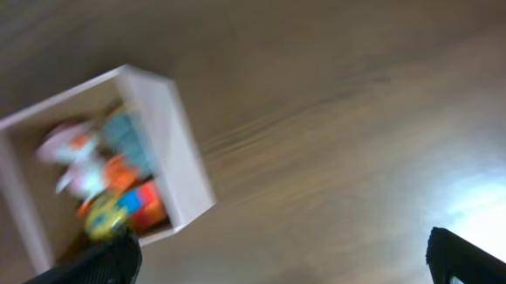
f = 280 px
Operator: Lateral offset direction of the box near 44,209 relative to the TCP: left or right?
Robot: Left for the box near 44,209.
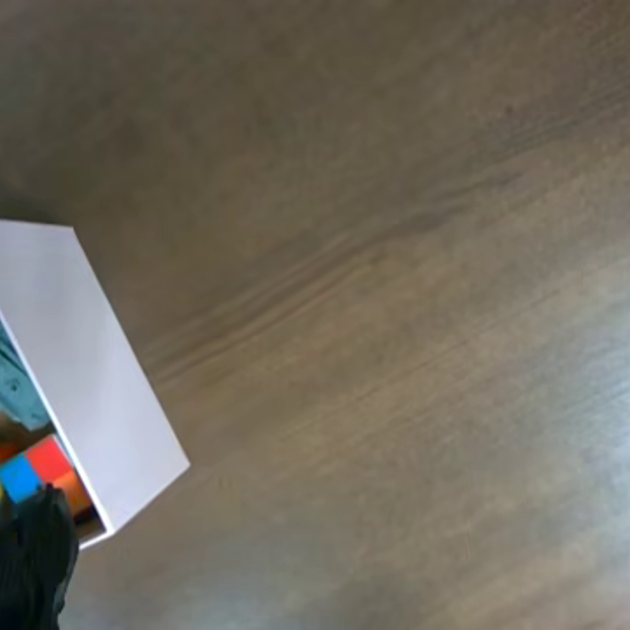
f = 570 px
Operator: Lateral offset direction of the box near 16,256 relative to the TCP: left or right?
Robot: Left for the box near 16,256.
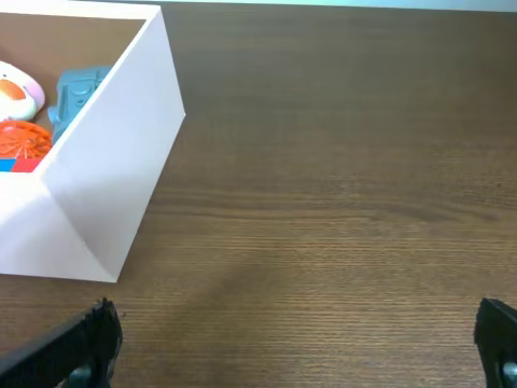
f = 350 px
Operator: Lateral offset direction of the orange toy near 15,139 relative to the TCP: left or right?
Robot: Left for the orange toy near 15,139.
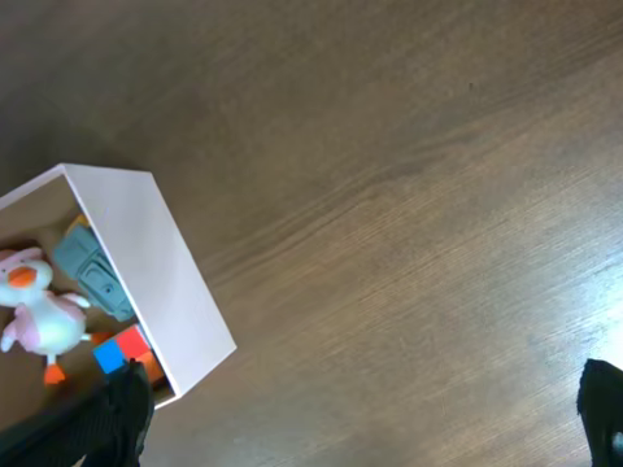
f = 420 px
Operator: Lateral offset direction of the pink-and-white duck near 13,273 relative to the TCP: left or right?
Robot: Left for the pink-and-white duck near 13,273.
